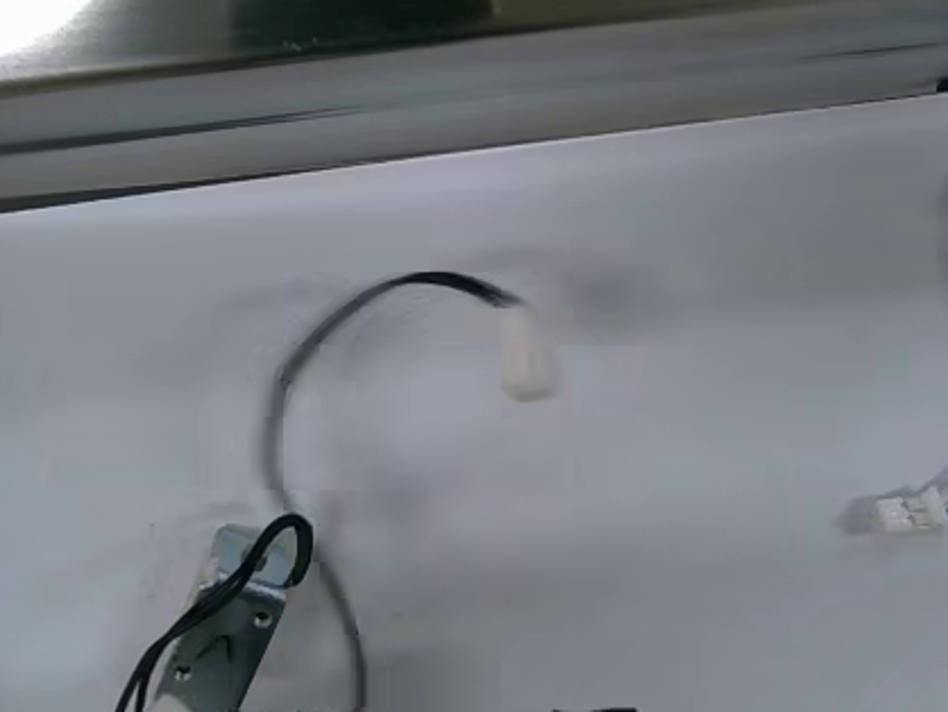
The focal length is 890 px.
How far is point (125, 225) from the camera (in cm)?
10.0
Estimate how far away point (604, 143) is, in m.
0.102
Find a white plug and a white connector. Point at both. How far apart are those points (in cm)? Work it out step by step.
White plug: at (531, 361), depth ≈ 10.9 cm
White connector: at (928, 509), depth ≈ 11.9 cm
Difference across the image ≈ 5.8 cm
Depth difference = 11.9 − 10.9 = 1.0 cm
Total distance = √(difference across the image² + depth difference²) = √(5.8² + 1.0²) = 5.9 cm
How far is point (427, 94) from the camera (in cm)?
8.3
